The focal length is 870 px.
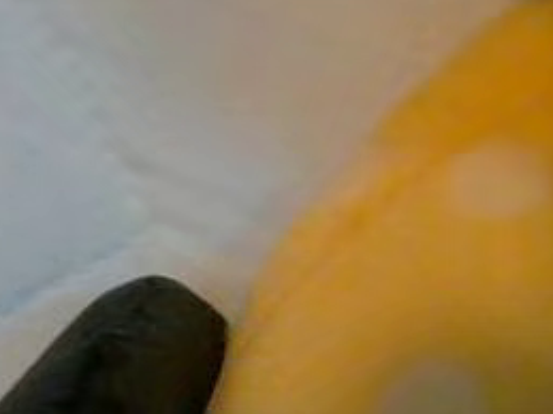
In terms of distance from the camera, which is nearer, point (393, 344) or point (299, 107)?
point (393, 344)

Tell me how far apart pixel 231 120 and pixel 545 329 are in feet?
0.157

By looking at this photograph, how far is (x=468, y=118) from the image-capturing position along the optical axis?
9.2 centimetres

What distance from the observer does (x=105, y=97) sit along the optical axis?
0.358 ft

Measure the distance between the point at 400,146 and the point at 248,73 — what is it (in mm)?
22

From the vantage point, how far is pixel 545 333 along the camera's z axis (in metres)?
0.076

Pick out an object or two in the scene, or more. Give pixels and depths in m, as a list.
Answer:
- yellow fabric (494, 385): 0.075 m

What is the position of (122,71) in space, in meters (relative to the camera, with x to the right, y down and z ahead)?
(-0.018, -0.016, 0.108)

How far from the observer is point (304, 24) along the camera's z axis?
10.7 cm

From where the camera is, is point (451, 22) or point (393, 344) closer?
point (393, 344)

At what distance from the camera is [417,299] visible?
3.07 inches

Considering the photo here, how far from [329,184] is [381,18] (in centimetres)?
2.2

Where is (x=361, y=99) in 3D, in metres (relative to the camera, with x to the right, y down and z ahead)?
(0.010, -0.013, 0.106)

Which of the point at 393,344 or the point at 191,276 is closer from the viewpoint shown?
the point at 393,344

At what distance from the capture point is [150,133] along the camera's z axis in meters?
0.109

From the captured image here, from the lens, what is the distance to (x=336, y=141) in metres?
0.106

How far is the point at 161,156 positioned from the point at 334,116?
21mm

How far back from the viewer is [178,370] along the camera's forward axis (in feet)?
0.274
